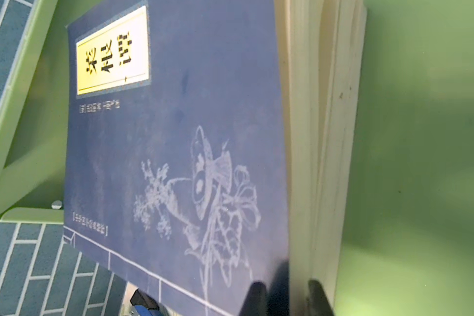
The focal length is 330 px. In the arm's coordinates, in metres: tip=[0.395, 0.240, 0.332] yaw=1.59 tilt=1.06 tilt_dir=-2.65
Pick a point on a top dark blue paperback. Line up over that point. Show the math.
Top dark blue paperback: pixel (179, 116)
Going straight down, the gripper lands at: (350, 291)
Error right in the picture: about -0.039 m
Error up in the picture: about 0.059 m
Picture right, in the arm's axes = (cos(yaw), sin(yaw)) = (cos(1.59), sin(1.59)) = (-0.019, 1.000)
Picture up, in the arm's axes = (-sin(yaw), cos(yaw)) = (-1.000, -0.019)
Move = error right * picture right + error up * picture up = -0.039 * (-0.019, 1.000) + 0.059 * (-1.000, -0.019) = (-0.058, -0.040) m
New position = tip + move = (0.395, 0.240) + (-0.058, -0.040) = (0.337, 0.200) m
Length of the move = sqrt((-0.058)^2 + (-0.040)^2) = 0.070 m
Lined up before moving (within 0.02 m)? 0.070 >= 0.02, so no
